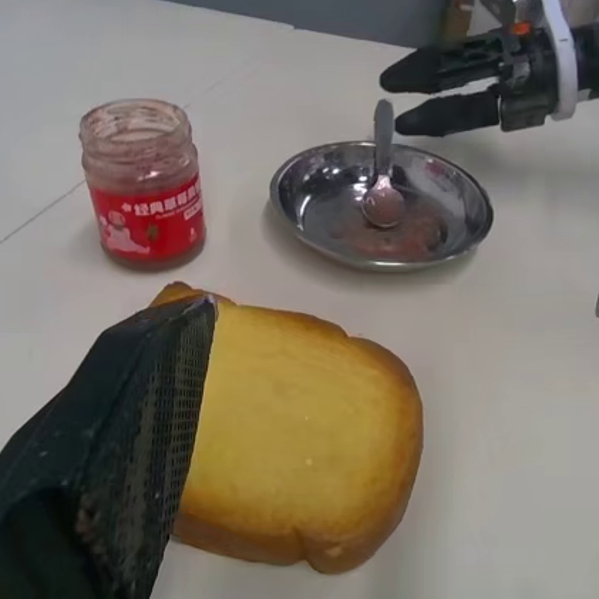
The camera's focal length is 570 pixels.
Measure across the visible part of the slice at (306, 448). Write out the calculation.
Real size ≈ 10.4 cm
Opposite edges: (284, 564), (330, 324)
Size in the image = √((330 - 284)² + (564 - 324)²) = 244 px
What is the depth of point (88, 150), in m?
0.27
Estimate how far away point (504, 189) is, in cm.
41.7
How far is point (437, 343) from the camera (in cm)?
29.6
